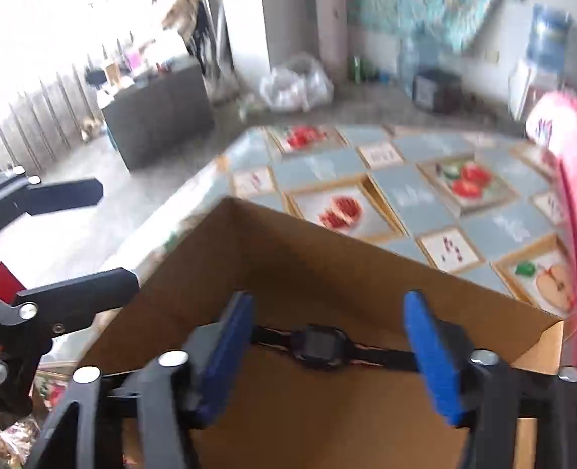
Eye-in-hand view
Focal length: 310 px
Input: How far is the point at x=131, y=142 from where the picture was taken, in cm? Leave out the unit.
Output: 148.4
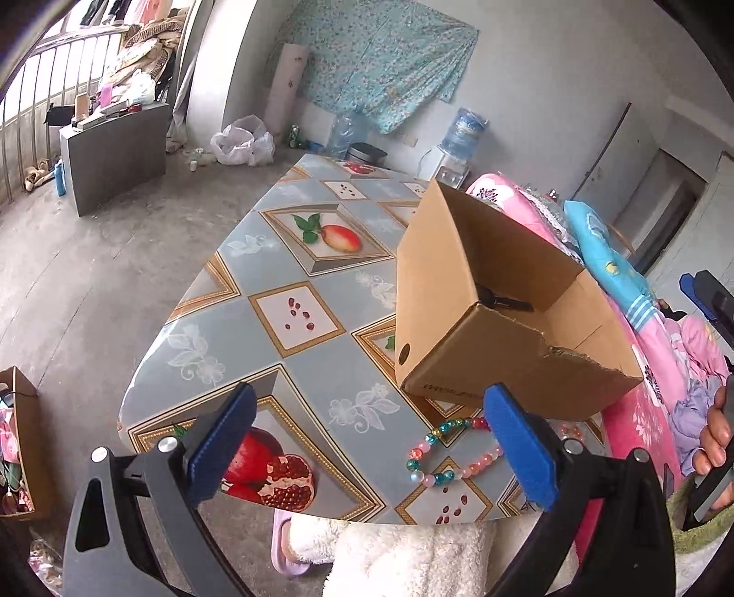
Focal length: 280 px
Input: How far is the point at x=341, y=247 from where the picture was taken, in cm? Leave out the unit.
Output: 34.9
